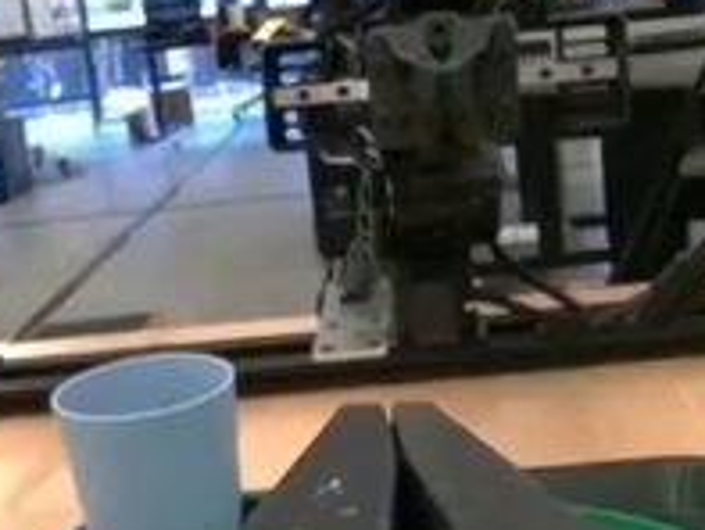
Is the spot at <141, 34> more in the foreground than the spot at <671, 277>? No
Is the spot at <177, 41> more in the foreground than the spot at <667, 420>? No
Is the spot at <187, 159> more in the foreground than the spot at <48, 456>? No
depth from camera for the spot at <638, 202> 108 centimeters
